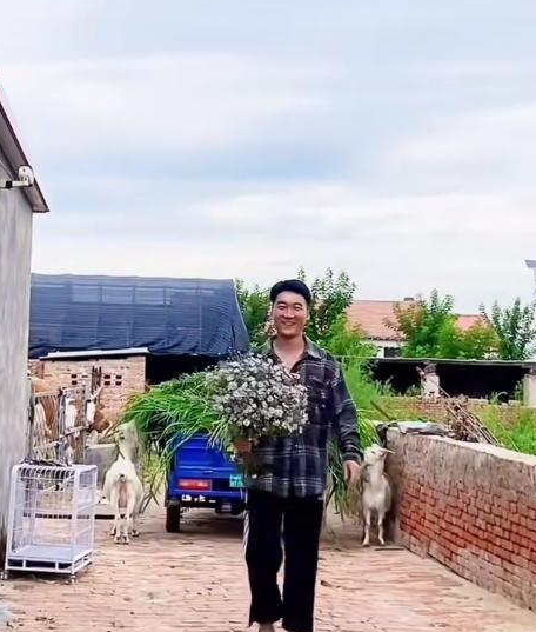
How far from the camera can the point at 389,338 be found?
1974 inches

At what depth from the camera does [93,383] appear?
73.5ft

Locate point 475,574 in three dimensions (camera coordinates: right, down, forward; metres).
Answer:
(1.62, 2.02, 8.66)

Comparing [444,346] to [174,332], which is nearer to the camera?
[174,332]

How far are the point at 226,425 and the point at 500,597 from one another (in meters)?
3.11

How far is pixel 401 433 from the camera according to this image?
37.7ft

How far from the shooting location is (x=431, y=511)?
10.1m

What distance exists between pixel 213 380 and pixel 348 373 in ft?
30.0

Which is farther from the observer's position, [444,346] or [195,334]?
[444,346]

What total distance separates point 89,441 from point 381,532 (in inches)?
339

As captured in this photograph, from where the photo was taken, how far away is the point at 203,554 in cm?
1034

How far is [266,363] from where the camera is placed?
5718 mm

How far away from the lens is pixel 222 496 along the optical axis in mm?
11761

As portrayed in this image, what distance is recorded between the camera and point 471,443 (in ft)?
32.4

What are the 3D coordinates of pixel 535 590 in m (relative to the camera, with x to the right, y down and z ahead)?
(1.75, 1.80, 7.28)

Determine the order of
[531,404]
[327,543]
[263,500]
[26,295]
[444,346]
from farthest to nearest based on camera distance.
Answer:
[444,346]
[531,404]
[327,543]
[26,295]
[263,500]

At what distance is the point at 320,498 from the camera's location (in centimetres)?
571

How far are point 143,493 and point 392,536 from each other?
2734 mm

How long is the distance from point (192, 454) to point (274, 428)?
650 cm

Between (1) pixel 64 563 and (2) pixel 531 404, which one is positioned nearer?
(1) pixel 64 563

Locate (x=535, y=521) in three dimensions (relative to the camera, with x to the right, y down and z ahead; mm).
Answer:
(1773, 1364, 7359)

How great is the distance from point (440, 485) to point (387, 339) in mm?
40056

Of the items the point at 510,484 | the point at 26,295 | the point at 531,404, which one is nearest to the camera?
the point at 510,484
